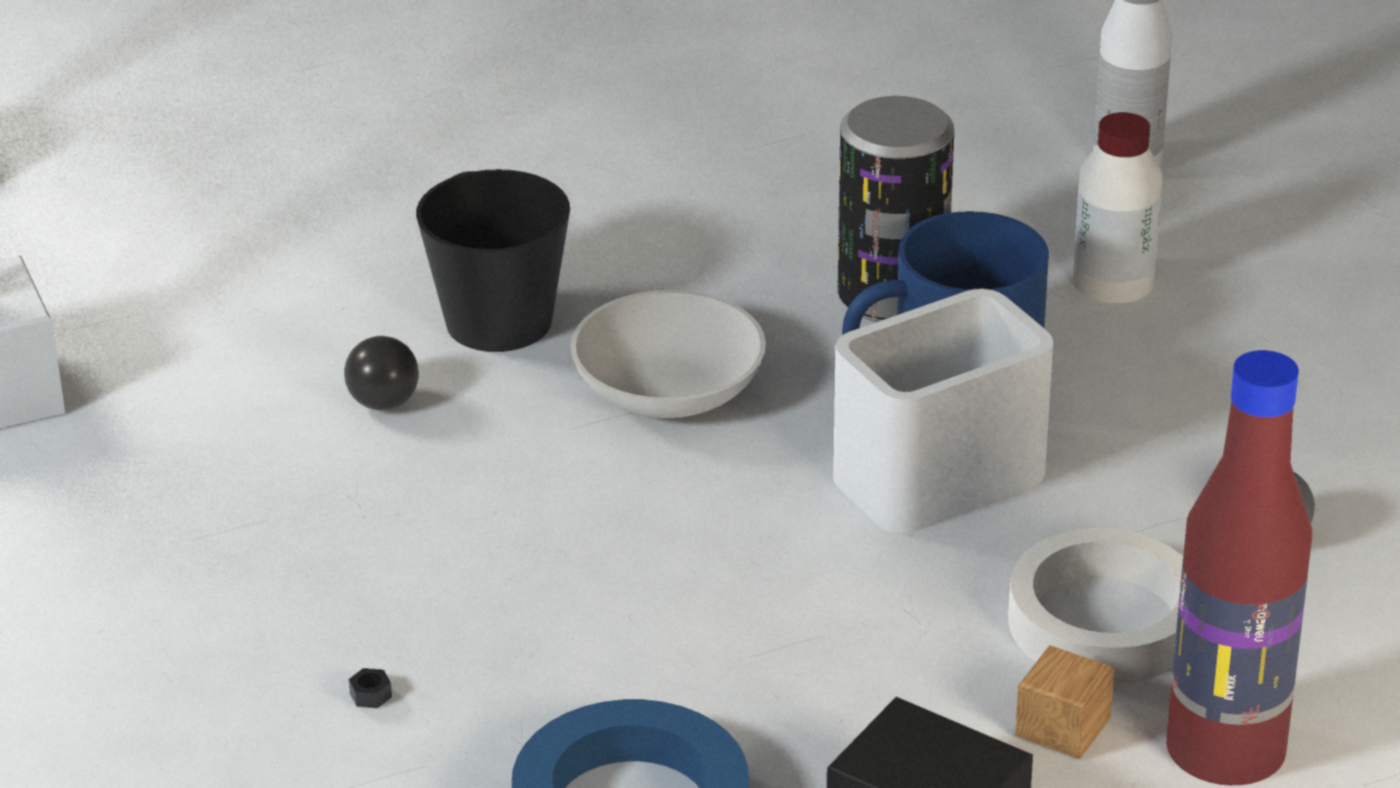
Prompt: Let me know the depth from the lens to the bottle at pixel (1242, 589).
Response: roughly 1.62 m

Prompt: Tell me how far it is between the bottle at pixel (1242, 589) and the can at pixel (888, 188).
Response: roughly 0.43 m

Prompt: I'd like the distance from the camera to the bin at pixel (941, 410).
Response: roughly 1.82 m

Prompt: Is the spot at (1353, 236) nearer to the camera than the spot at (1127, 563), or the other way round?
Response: the spot at (1127, 563)

